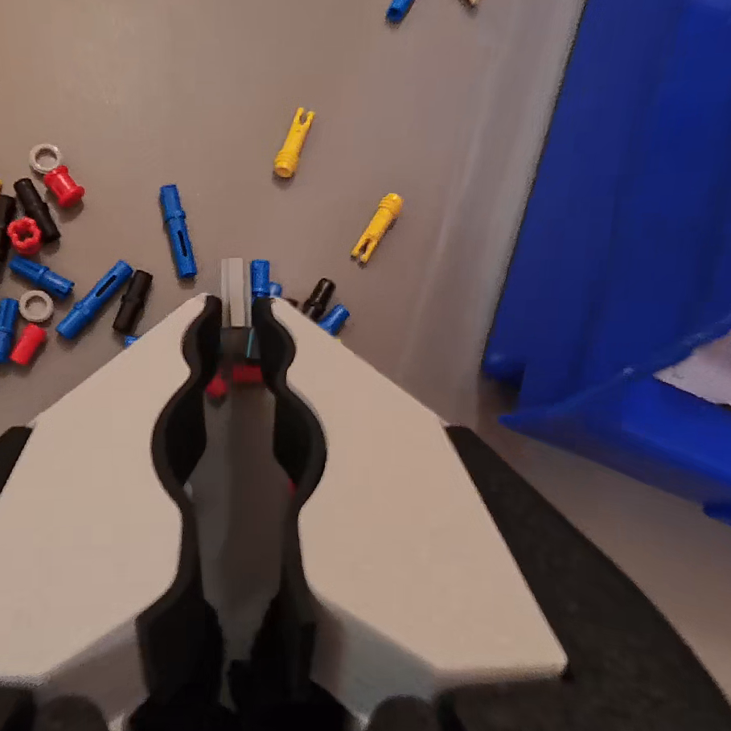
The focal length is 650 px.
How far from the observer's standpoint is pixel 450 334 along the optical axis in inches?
7.52

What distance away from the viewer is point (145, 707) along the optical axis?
144mm

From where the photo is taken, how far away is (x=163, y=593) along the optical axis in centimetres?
6.8

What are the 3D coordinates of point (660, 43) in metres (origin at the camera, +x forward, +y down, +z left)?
(0.166, -0.074, -0.065)

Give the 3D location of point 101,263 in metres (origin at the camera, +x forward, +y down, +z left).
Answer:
(0.154, -0.026, 0.068)

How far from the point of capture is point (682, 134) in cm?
14.1

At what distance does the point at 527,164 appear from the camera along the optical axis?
209mm

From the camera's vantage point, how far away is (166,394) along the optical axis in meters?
0.10

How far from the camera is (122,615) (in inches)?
2.55

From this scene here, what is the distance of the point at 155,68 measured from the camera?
6.55 inches

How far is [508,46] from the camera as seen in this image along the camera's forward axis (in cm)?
21.2
